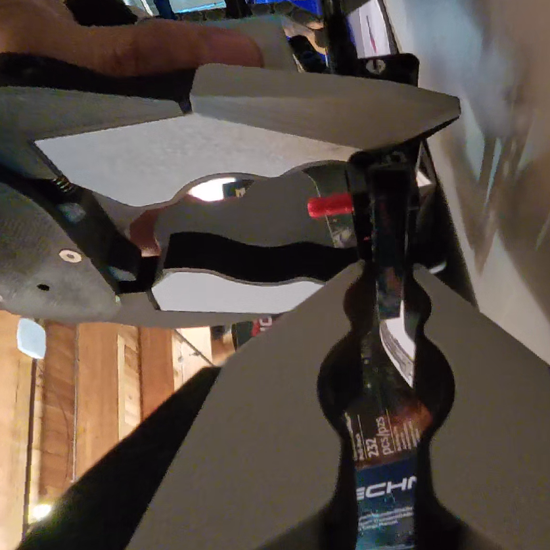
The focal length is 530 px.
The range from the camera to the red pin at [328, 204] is 5.0 in.
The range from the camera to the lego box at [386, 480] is 13.2 in.
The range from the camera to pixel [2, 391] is 150.3 in.
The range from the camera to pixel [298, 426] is 3.3 in.
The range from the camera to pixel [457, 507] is 2.6 in.
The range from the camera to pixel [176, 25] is 5.9 in.
